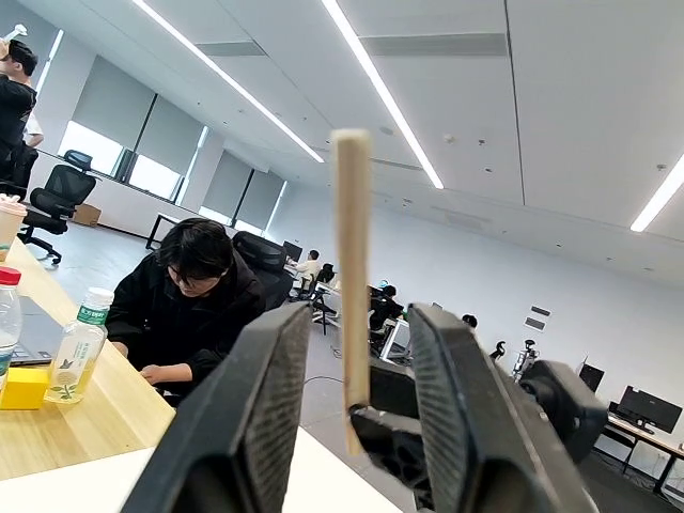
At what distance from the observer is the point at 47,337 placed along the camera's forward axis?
0.705 m

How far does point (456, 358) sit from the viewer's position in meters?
0.066

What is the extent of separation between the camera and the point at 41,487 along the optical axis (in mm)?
381

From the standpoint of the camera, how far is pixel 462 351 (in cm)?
6.8

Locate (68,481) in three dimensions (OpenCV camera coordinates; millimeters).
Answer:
(-362, 253, 406)

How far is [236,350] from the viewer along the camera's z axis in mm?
69

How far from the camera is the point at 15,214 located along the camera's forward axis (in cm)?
99.6

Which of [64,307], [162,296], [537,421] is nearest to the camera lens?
[537,421]

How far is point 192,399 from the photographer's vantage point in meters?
0.061

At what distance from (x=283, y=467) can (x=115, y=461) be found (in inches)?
22.09

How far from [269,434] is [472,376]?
0.136 ft

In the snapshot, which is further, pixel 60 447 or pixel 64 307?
pixel 64 307

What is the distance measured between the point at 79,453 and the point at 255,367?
609 millimetres

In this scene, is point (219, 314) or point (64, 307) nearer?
point (64, 307)

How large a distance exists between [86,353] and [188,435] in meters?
0.665

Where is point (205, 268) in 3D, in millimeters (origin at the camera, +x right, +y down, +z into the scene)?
(-473, -44, 1038)

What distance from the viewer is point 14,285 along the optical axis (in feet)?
1.454
